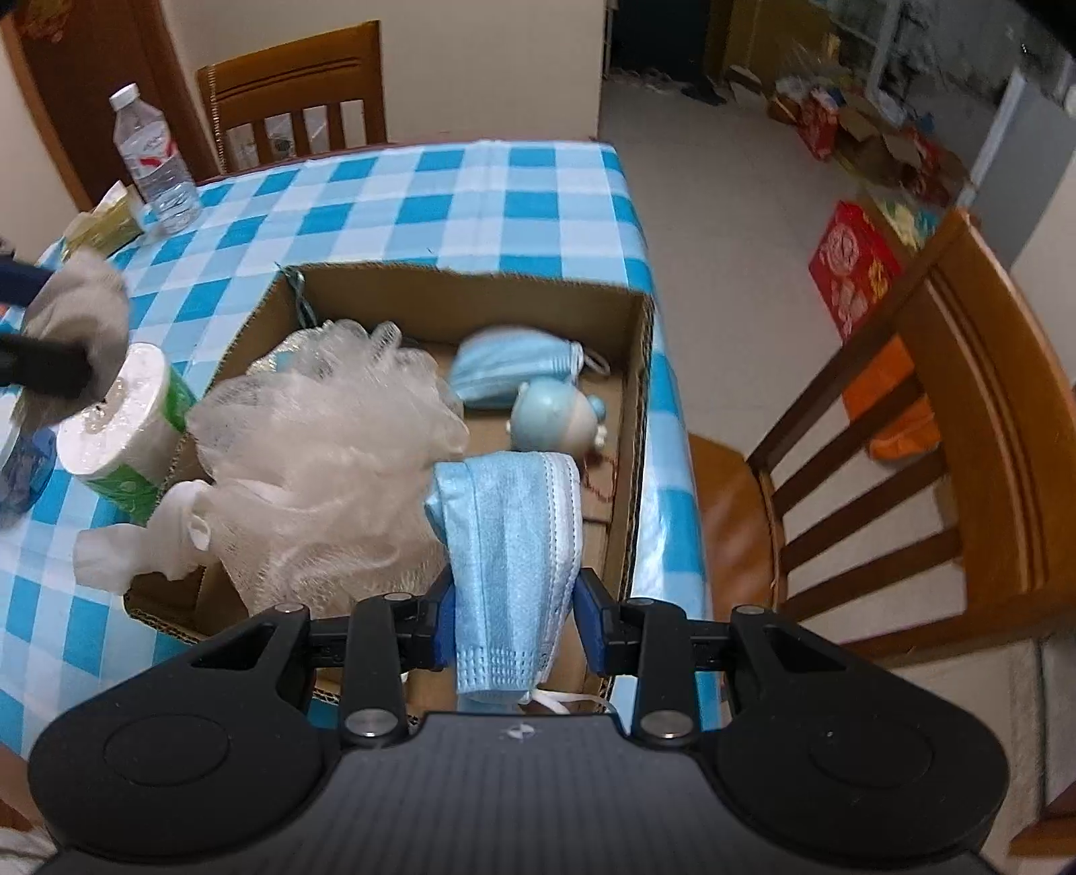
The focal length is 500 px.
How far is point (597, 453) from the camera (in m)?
0.29
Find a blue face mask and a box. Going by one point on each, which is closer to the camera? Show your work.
Blue face mask: at (506, 515), depth ≈ 13.8 cm
Box: at (435, 308), depth ≈ 31.5 cm
Compare the depths: 13.8 < 31.5
Closer to the camera: blue face mask
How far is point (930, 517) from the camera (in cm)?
105.0
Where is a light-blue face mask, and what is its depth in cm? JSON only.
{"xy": [495, 363], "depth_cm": 29.6}
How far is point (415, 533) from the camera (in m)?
0.20
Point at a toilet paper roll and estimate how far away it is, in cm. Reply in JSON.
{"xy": [121, 441], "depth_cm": 21.4}
